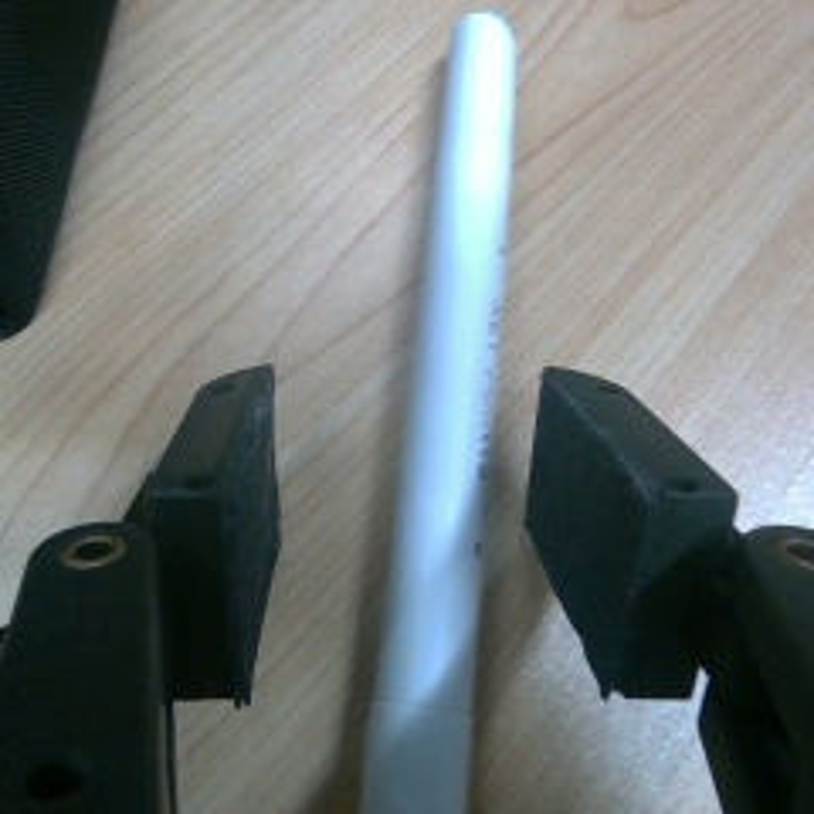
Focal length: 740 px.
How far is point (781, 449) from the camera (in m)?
0.114
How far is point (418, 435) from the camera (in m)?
0.106
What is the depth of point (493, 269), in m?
0.117
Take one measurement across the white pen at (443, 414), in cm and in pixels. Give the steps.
Actual span ≈ 1.2 cm
Endpoints: (409, 412), (490, 418)
Apparent span = sqrt((490 - 409)^2 + (418 - 412)^2) = 81 px
